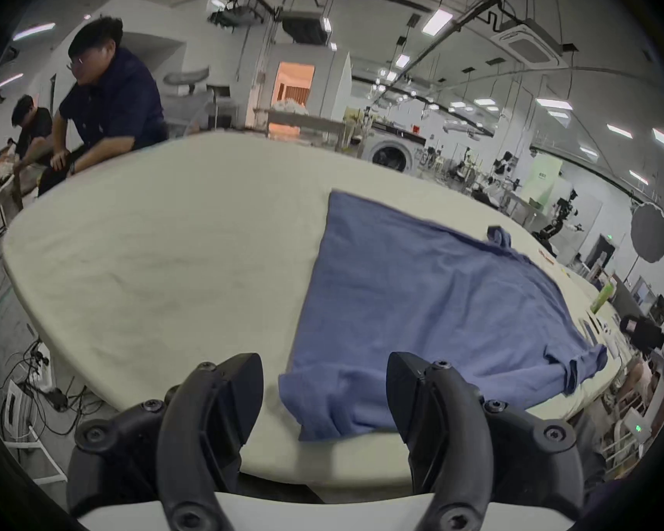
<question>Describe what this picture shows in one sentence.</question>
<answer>A gripper's black fingers reach toward a piece of blue fabric on a pale covered table, with people and equipment in a large indoor workspace behind it.</answer>
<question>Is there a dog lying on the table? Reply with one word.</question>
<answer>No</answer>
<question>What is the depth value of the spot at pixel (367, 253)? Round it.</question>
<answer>About 12 inches.</answer>
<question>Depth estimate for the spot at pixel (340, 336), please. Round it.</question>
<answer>About 8 inches.</answer>
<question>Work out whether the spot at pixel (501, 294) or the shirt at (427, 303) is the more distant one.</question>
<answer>The spot at pixel (501, 294).</answer>
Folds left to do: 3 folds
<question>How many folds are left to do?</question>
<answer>There are 3 folds left to do.</answer>
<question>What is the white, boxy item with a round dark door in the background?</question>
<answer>It looks like a front-loading washing machine.</answer>
